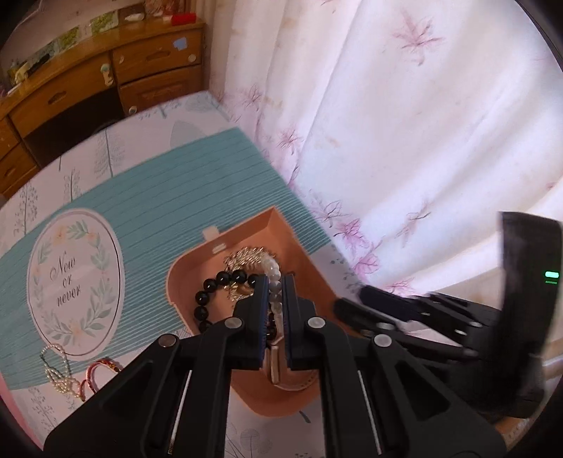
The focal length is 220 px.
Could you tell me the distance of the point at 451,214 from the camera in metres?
0.228

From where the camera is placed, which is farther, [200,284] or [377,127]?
[377,127]

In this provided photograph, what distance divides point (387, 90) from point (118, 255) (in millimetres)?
418

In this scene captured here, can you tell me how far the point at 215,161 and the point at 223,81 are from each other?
0.621m

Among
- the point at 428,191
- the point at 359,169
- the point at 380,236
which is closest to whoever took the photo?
the point at 428,191

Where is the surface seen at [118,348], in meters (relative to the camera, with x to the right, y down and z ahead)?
(-0.189, 0.150, 0.174)

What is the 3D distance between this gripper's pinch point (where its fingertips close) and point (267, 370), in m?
0.143

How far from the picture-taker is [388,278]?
1.226 feet

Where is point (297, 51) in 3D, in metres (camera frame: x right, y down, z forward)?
(0.045, -0.352, 0.344)

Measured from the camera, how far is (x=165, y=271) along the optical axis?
0.233 metres

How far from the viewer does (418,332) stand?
13.5 cm

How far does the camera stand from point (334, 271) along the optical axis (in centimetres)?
28.3

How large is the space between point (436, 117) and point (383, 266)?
0.974ft

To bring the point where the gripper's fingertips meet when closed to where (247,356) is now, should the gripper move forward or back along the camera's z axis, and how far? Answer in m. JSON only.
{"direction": "back", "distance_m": 0.064}

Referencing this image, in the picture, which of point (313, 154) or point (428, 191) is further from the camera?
point (313, 154)

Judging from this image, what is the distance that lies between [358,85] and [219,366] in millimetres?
340

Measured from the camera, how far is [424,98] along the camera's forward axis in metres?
0.193

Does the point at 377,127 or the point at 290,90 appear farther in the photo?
the point at 290,90

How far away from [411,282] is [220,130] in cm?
43.2

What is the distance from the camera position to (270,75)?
0.454 m

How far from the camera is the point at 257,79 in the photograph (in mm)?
524

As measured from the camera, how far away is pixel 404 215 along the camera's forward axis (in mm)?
318

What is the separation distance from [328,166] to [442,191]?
8.58 inches

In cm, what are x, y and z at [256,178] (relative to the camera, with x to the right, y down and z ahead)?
(-2.8, -6.7, 32.2)

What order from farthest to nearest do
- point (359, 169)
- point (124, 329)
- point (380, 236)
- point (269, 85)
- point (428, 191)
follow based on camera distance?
point (269, 85)
point (380, 236)
point (359, 169)
point (428, 191)
point (124, 329)

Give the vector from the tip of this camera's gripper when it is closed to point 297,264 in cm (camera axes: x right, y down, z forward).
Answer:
(2.5, 1.3, 11.1)

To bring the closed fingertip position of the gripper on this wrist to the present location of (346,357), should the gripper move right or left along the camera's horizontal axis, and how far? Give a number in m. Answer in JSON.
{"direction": "right", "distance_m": 0.023}
